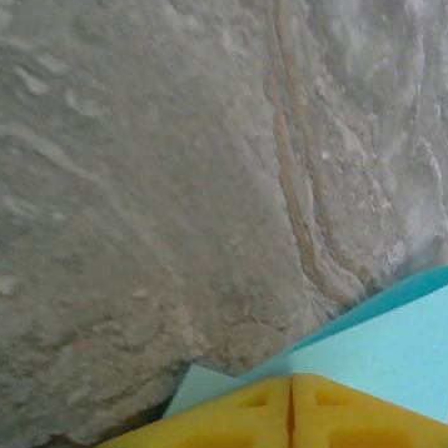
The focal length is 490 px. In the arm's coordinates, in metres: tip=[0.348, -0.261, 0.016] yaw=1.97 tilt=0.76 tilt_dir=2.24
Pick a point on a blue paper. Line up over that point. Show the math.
Blue paper: at (391, 349)
Going straight down, the gripper lands at: (281, 397)
Error right in the picture ≈ 0.033 m
Error up in the picture ≈ -0.002 m
Picture right, in the arm's axes = (cos(yaw), sin(yaw)) = (cos(1.97), sin(1.97)) = (-0.389, 0.921)
Picture up, in the arm's axes = (-sin(yaw), cos(yaw)) = (-0.921, -0.389)
Move = error right · picture right + error up · picture up = 0.033 · (-0.389, 0.921) + (-0.002) · (-0.921, -0.389) = (-0.011, 0.031) m
Target = tip + move = (0.348, -0.261) + (-0.011, 0.031) = (0.337, -0.230) m
Distance to move = √((-0.011)² + 0.031²) = 0.033 m
Lined up before moving (within 0.02 m)? 0.033 ≥ 0.02, so no
